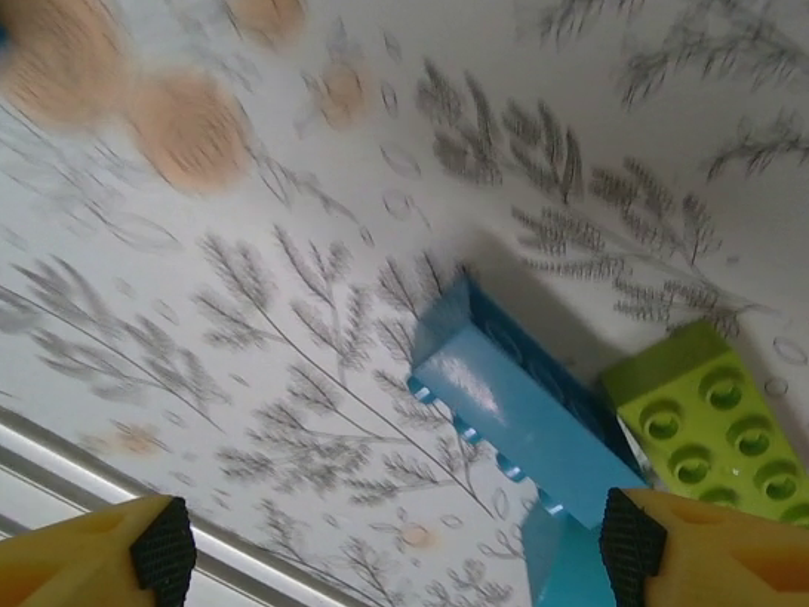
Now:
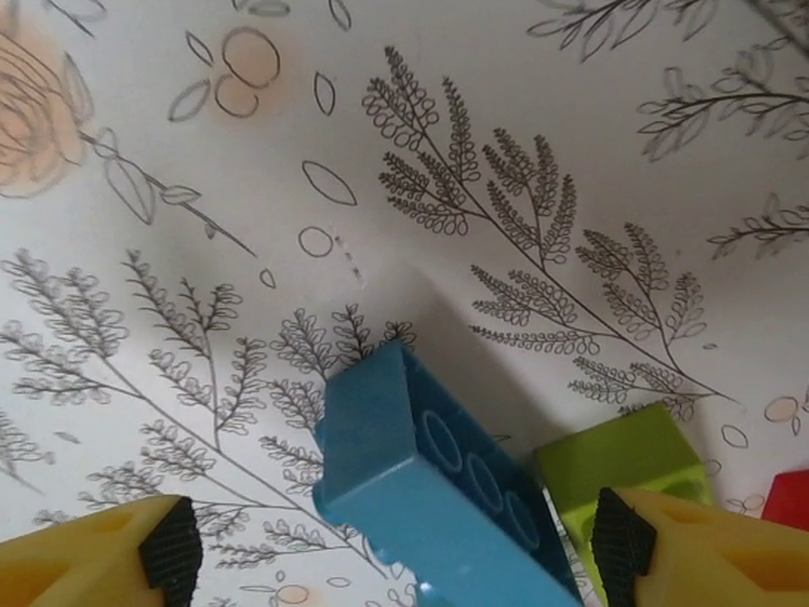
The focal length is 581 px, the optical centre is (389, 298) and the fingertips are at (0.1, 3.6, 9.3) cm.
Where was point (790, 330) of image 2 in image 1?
[805, 237]
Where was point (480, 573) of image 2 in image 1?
[546, 443]
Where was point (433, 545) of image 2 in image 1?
[498, 412]
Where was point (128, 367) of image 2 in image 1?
[277, 316]
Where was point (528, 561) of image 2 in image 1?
[590, 436]
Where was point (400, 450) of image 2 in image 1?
[460, 327]
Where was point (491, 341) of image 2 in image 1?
[539, 270]
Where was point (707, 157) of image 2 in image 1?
[676, 96]
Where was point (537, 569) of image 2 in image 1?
[599, 444]
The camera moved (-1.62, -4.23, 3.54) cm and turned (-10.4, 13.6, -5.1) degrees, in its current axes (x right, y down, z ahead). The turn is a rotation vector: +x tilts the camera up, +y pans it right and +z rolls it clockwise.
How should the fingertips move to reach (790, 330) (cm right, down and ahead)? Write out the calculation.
Match in image 1: (805, 237)
Lens distortion: small
Corrected for the turn = (805, 237) rotated by (10.4, -13.6, 5.1) degrees = (640, 170)
Parallax in y = 170 − 330 = -160 px
Pixels from centre = 170 − 298 = -128 px
Depth = (focal length × move down − pixels from centre × move ahead) / parallax = (581 × (-4.23) − (-128) × 3.54) / (-160) = (-2457.63 − (-453.12)) / (-160) = -2004.51 / (-160) = 12.5 cm
Right of the camera = (x − centre x) × depth / focal length = (790 − 389) × 12.5 / 581 = 8.6 cm
Down from the camera = (y − centre y) × depth / focal length = (330 − 298) × 12.5 / 581 = 0.7 cm
Offset = (right, down, depth) − fingertips = (8.6, 0.7, 12.5) − (0.1, 3.6, 9.3) = (8.5, -2.9, 3.2) cm
Would the fingertips close on that exact spot? no
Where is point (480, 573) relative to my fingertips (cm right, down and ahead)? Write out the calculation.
Match in image 1: (546, 443)
Lens distortion: small
Corrected for the turn = (546, 443) rotated by (10.4, -13.6, 5.1) degrees = (394, 338)
Parallax in y = 338 − 573 = -235 px
Pixels from centre = 338 − 298 = 40 px
Depth = (focal length × move down − pixels from centre × move ahead) / parallax = (581 × (-4.23) − 40 × 3.54) / (-235) = (-2457.63 − 141.6) / (-235) = -2599.23 / (-235) = 11.1 cm
Right of the camera = (x − centre x) × depth / focal length = (480 − 389) × 11.1 / 581 = 1.7 cm
Down from the camera = (y − centre y) × depth / focal length = (573 − 298) × 11.1 / 581 = 5.3 cm
Offset = (right, down, depth) − fingertips = (1.7, 5.3, 11.1) − (0.1, 3.6, 9.3) = (1.6, 1.7, 1.8) cm
Would the fingertips close on that exact spot? no
